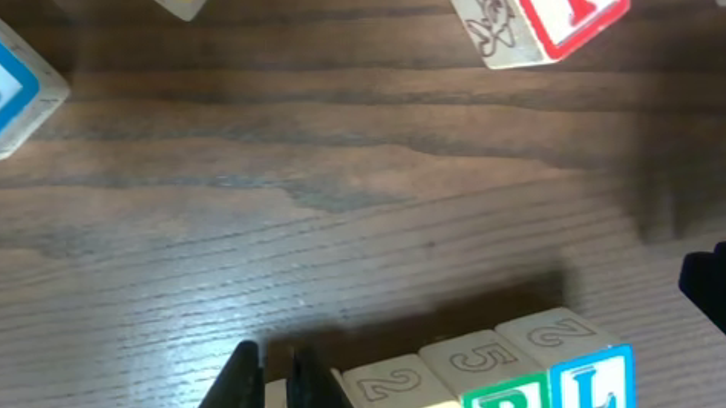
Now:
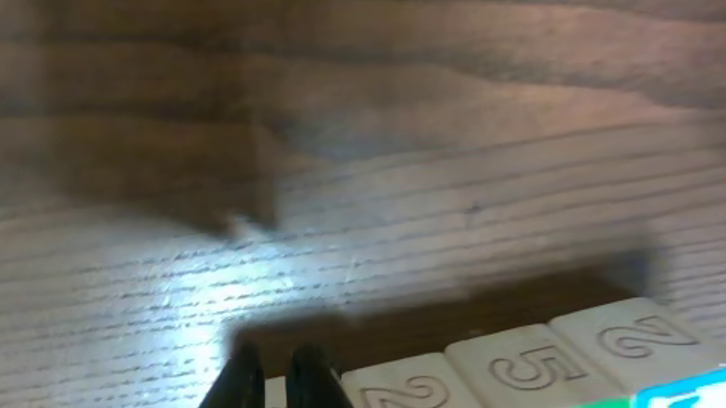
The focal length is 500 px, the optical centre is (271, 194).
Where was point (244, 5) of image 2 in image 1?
[268, 112]
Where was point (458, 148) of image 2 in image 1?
[416, 201]
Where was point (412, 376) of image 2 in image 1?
[395, 369]
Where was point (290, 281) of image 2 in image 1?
[302, 301]
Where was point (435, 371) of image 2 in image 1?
[411, 365]
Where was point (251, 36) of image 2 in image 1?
[273, 131]
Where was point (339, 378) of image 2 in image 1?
[339, 375]
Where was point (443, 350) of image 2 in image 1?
[417, 351]
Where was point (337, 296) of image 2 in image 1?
[337, 312]
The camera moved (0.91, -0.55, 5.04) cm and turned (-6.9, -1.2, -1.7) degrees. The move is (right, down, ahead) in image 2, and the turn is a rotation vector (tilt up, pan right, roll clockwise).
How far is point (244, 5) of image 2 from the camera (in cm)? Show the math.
Same point in image 1: (268, 112)
Lens distortion: small
Without the rotation = (268, 112) rotated by (6.9, 1.2, 1.7) degrees = (282, 49)
Disparity in y = 49 - 5 = 44 px
Pixels from centre = 49 - 194 = -145 px
Depth = (focal length × move down - pixels from centre × move ahead) / disparity = (500 × (-0.55) - (-145) × 5.04) / 44 = (-275 - (-730.8)) / 44 = 455.8 / 44 = 10.4 cm
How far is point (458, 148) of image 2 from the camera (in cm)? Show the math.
Same point in image 1: (416, 201)
Lens distortion: small
Without the rotation = (416, 201) rotated by (6.9, 1.2, 1.7) degrees = (429, 145)
Disparity in x = 429 - 458 = -29 px
Pixels from centre = 429 - 271 = 158 px
Depth = (focal length × move right - pixels from centre × move ahead) / disparity = (500 × 0.91 - 158 × 5.04) / (-29) = (455 - 796.32) / (-29) = -341.32 / (-29) = 11.8 cm
